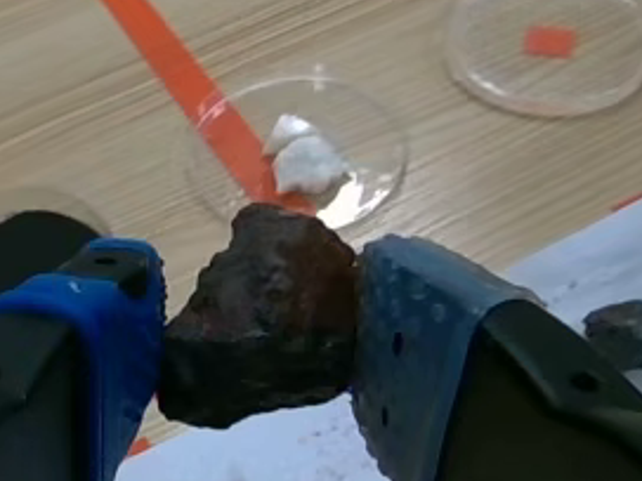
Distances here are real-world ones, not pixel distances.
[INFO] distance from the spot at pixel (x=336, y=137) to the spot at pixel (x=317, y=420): 5 inches
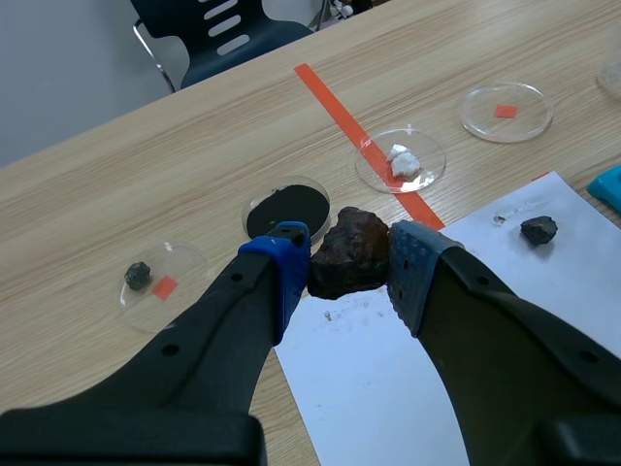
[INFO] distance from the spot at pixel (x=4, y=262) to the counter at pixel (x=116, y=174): 6 inches
